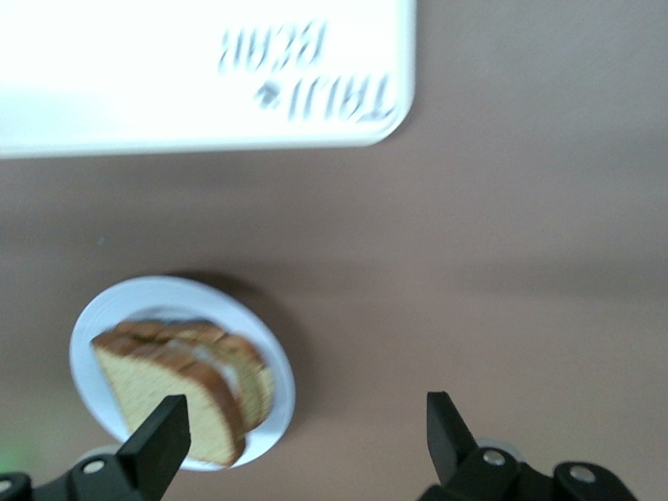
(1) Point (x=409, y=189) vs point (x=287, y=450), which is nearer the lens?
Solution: The closer one is point (x=409, y=189).
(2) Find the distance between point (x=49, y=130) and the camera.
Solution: About 34.1 centimeters.
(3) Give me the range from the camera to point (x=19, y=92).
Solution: I'd estimate 33.3 centimeters.
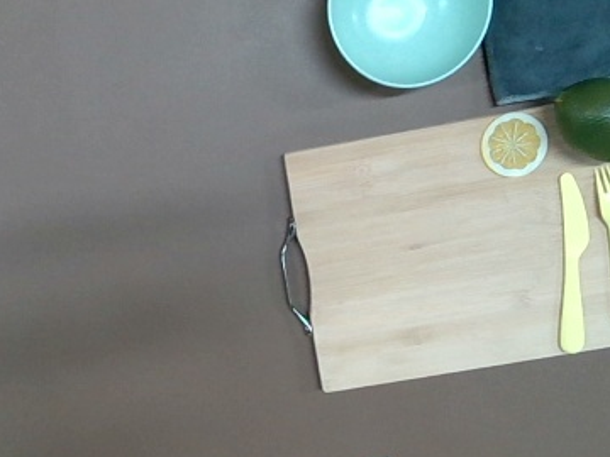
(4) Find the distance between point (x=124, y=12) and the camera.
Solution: About 57.0 centimeters.
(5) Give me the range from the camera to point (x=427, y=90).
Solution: I'd estimate 61.4 centimeters.
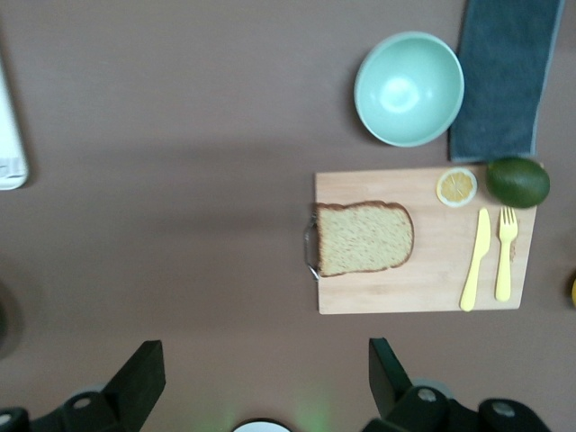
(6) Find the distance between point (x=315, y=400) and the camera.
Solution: About 64.2 centimeters.
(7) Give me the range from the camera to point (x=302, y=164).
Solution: I'd estimate 51.4 centimeters.
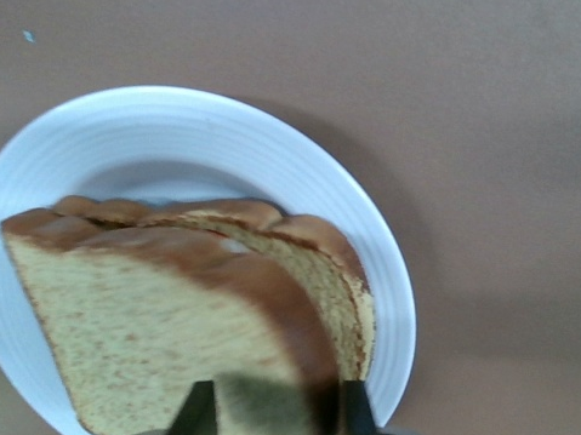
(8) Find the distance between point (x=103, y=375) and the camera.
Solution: About 19.0 centimeters.
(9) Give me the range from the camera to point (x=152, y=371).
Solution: I'd estimate 17.7 centimeters.
